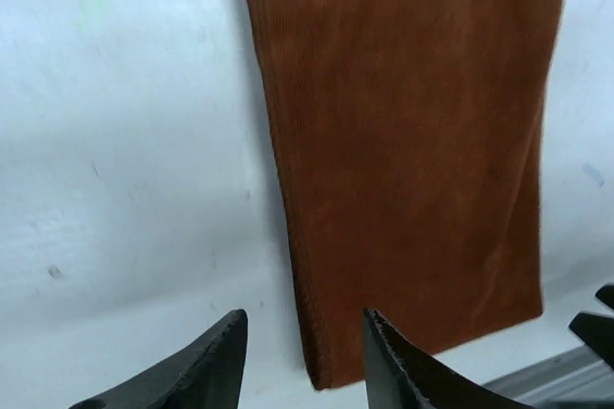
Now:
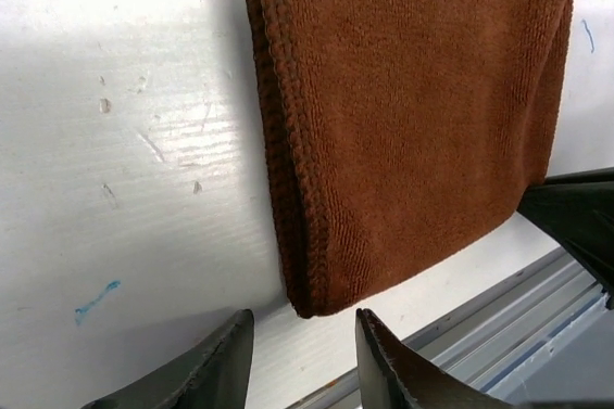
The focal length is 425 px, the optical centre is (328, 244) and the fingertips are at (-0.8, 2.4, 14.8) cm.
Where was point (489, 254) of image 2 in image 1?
[516, 341]
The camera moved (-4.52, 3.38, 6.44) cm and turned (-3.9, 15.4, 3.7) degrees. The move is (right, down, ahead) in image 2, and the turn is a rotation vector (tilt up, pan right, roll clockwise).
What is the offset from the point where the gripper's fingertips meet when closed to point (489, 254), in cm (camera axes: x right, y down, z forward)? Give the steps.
Match in image 1: (516, 341)
Lens distortion: small
Without the rotation = (516, 341) rotated by (3.9, -15.4, -3.7) degrees = (394, 297)
Disparity in x = 394 - 489 = -95 px
Pixels from centre = 394 - 328 = 66 px
Depth = (focal length * move right - pixels from centre * move ahead) / disparity = (425 * (-4.52) - 66 * 6.44) / (-95) = (-1921 - 425.04) / (-95) = -2346.04 / (-95) = 24.7 cm
Right of the camera = (x - centre x) * depth / focal length = (489 - 328) * 24.7 / 425 = 9.4 cm
Down from the camera = (y - centre y) * depth / focal length = (254 - 244) * 24.7 / 425 = 0.6 cm
Offset = (right, down, depth) - fingertips = (9.4, 0.6, 24.7) - (-0.8, 2.4, 14.8) = (10.2, -1.8, 9.9) cm
Between the fingers? no
